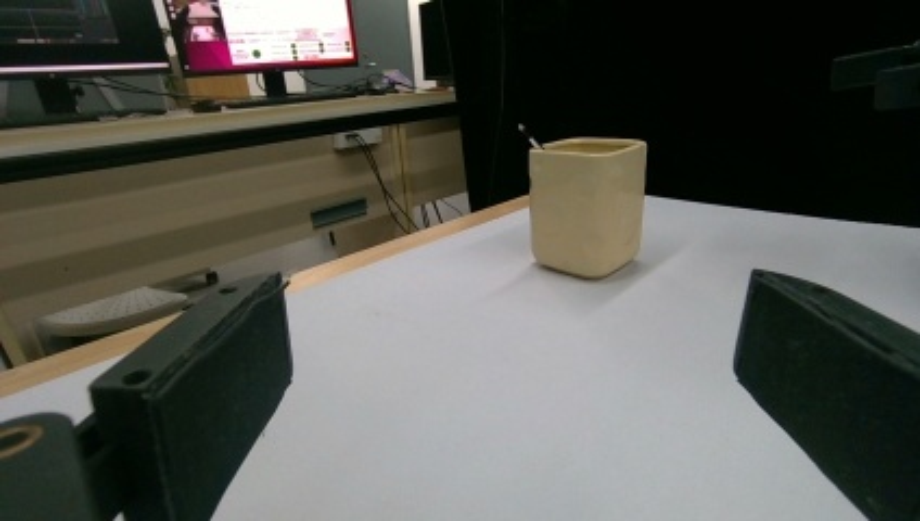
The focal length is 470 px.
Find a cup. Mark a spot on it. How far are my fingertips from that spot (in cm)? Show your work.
Where the fingertips would meet: at (501, 292), depth ≈ 11.4 cm
Cup: at (586, 168), depth ≈ 37.1 cm
Ahead = object depth − fingertip depth = 37.1 − 11.4 = 25.7 cm
Right of the fingertips ≈ 9.0 cm
Down from the fingertips ≈ -8.1 cm
Total distance = √(ahead² + right² + down²) = √(25.7² + 9.0² + (-8.1)²) = 28.4 cm
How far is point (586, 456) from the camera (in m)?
0.227
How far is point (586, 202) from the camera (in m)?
0.381
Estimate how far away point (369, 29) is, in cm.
333.7
